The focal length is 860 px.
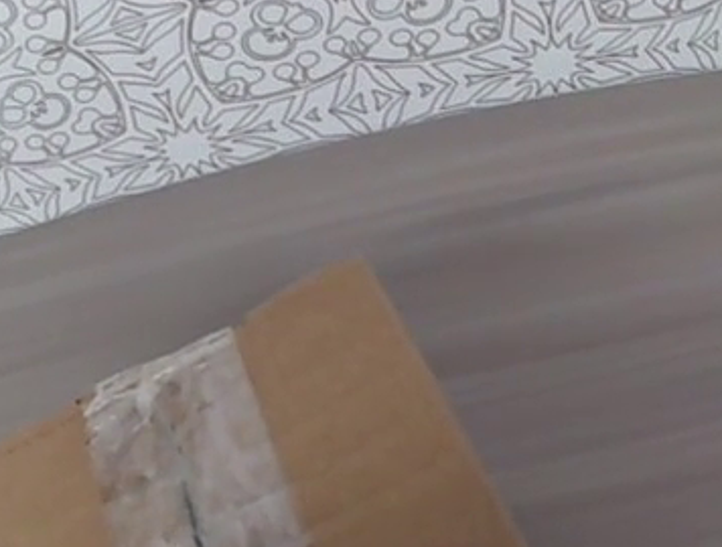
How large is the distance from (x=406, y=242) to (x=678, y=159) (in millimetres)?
167

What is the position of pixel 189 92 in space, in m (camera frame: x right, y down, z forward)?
(-0.106, -0.116, 0.522)

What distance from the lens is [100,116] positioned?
20.69 inches

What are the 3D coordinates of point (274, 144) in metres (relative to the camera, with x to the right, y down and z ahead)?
(-0.056, -0.086, 0.561)

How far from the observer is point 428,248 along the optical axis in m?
0.458

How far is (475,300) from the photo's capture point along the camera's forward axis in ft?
1.413

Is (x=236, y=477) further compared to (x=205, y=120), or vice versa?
(x=205, y=120)

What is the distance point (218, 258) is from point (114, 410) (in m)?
0.257

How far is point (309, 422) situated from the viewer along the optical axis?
0.213 meters

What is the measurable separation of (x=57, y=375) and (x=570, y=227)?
295mm

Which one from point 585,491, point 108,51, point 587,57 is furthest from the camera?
point 587,57

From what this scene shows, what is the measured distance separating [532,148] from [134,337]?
25.3 cm

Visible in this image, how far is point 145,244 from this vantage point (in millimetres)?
509

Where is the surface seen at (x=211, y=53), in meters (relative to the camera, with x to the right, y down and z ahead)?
(-0.089, -0.135, 0.502)

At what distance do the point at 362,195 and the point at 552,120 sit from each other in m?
0.126

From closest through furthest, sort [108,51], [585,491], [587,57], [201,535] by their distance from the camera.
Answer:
[201,535] → [585,491] → [108,51] → [587,57]

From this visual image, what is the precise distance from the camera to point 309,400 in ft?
0.714

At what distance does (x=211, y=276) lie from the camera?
0.477 meters

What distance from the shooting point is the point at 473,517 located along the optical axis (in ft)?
0.611

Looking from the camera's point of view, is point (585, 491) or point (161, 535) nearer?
point (161, 535)

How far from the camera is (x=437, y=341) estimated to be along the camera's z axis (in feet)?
1.374

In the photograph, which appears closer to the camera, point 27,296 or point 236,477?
point 236,477

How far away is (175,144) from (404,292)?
0.203 m
